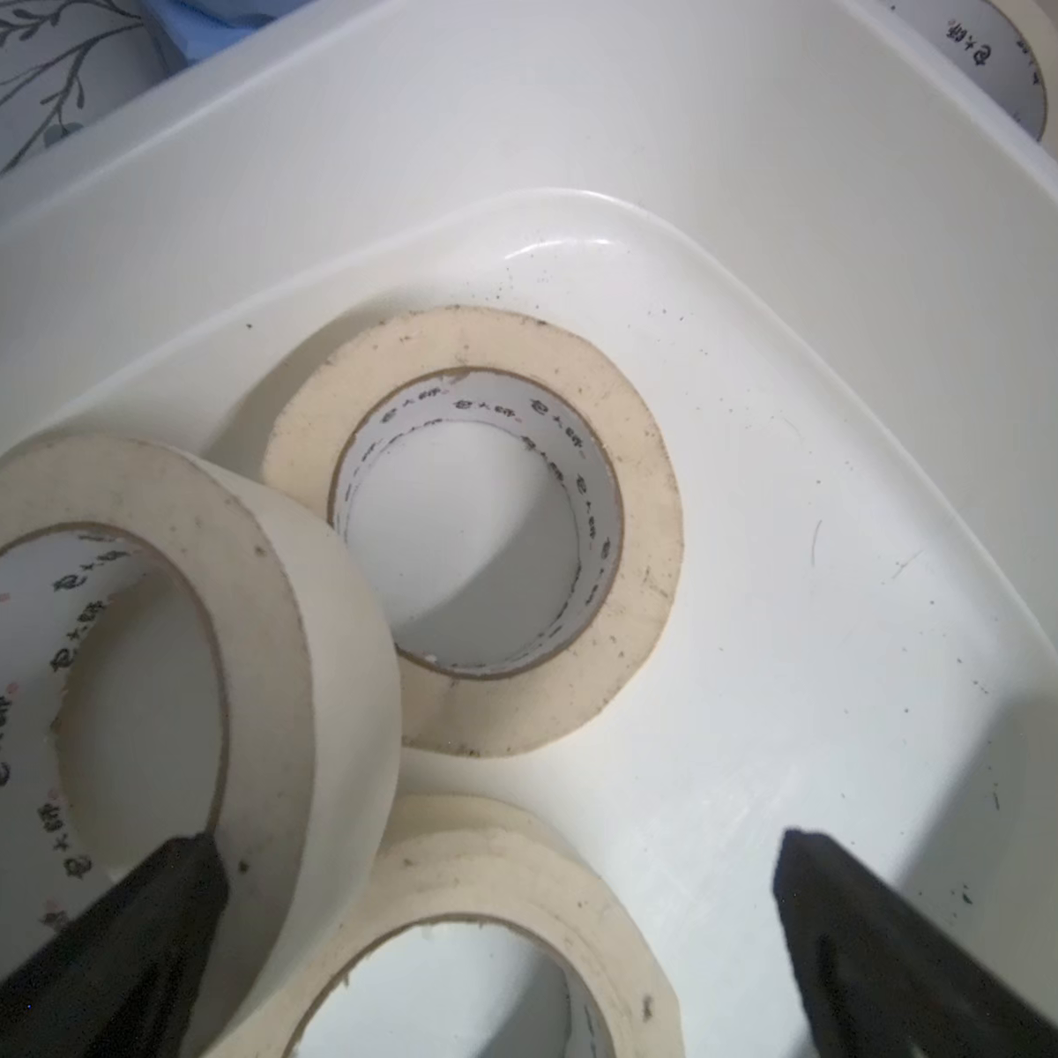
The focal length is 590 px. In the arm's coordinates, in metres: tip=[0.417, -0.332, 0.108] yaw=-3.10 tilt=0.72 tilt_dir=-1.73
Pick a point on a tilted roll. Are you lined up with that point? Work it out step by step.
Tilted roll: pixel (83, 697)
Where the gripper would land, going straight down: (449, 789)
Error right in the image ≈ -0.098 m
Error up in the image ≈ 0.023 m
Image right, in the arm's axes = (cos(yaw), sin(yaw)) = (cos(-3.10), sin(-3.10)) = (-0.999, -0.042)
Image up, in the arm's axes = (-sin(yaw), cos(yaw)) = (0.042, -0.999)
Move = error right · image right + error up · image up = -0.098 · (-0.999, -0.042) + 0.023 · (0.042, -0.999) = (0.099, -0.019) m
Target = tip + move = (0.417, -0.332) + (0.099, -0.019) = (0.516, -0.351) m
Distance to move = √(0.099² + (-0.019)²) = 0.101 m
Lined up (within 0.02 m)? 0.101 ≥ 0.02, so no
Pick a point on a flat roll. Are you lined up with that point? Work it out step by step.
Flat roll: pixel (470, 531)
Where the gripper would land, going straight down: (449, 789)
Error right in the image ≈ 0.008 m
Error up in the image ≈ 0.071 m
Image right, in the arm's axes = (cos(yaw), sin(yaw)) = (cos(-3.10), sin(-3.10)) = (-0.999, -0.042)
Image up, in the arm's axes = (-sin(yaw), cos(yaw)) = (0.042, -0.999)
Move = error right · image right + error up · image up = 0.008 · (-0.999, -0.042) + 0.071 · (0.042, -0.999) = (-0.005, -0.071) m
Target = tip + move = (0.417, -0.332) + (-0.005, -0.071) = (0.412, -0.403) m
Distance to move = √((-0.005)² + (-0.071)²) = 0.071 m
Lined up (within 0.02 m)? 0.071 ≥ 0.02, so no
